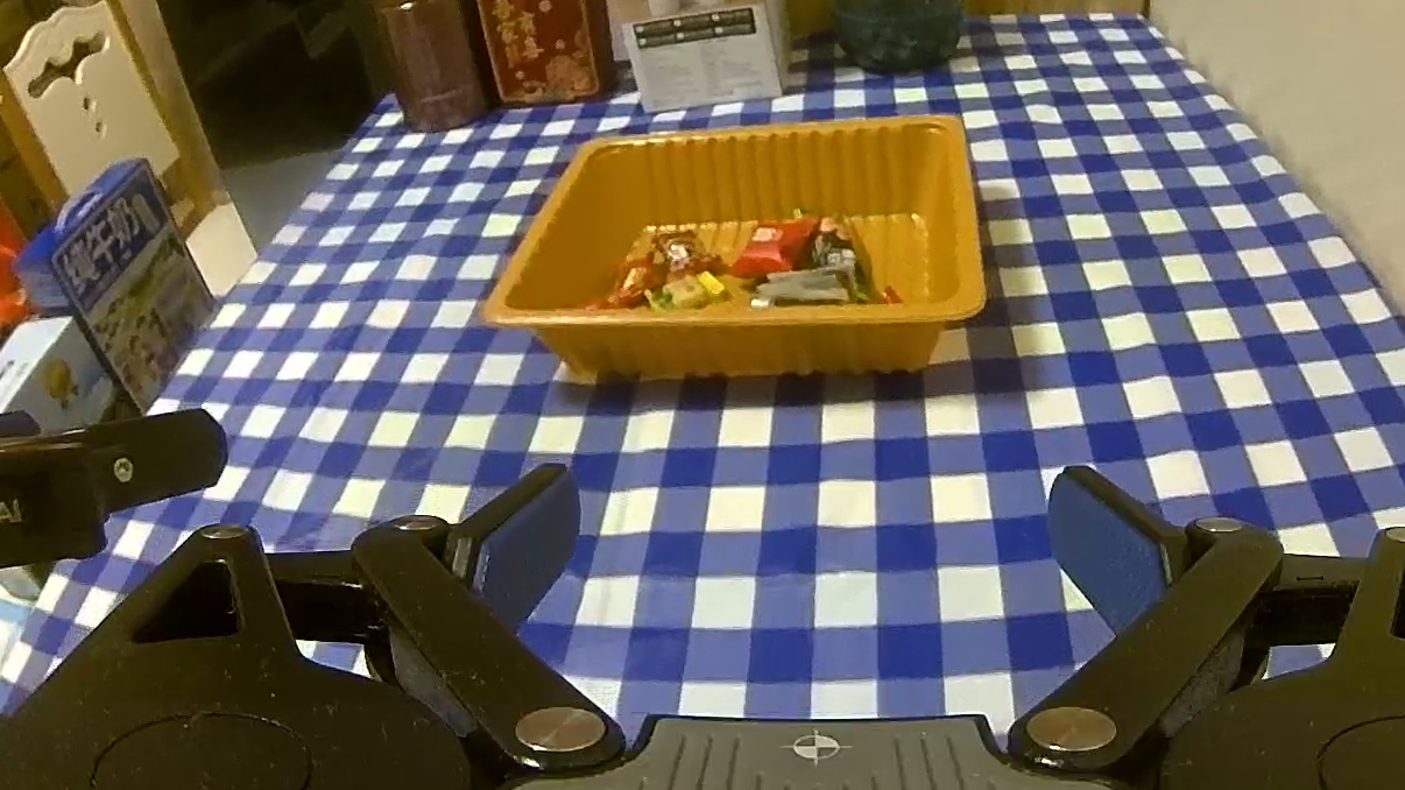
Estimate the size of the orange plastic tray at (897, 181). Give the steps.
True span ≈ 27.4 cm
Opposite edges: (505, 267), (979, 239)
Span in the image = √((979 − 505)² + (267 − 239)²) = 475 px
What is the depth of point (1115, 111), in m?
0.70
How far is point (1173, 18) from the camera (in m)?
0.82
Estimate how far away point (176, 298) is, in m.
0.94
